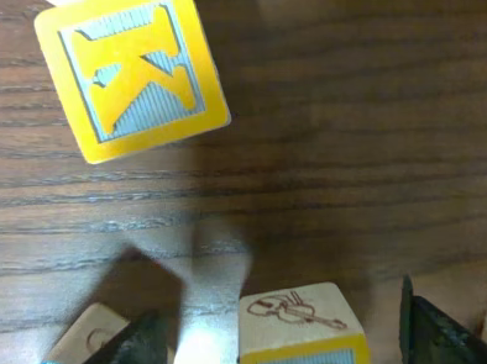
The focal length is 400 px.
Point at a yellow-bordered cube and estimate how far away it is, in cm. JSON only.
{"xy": [124, 46], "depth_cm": 7.8}
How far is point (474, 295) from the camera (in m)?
0.127
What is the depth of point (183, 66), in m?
0.080
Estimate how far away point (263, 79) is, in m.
0.111
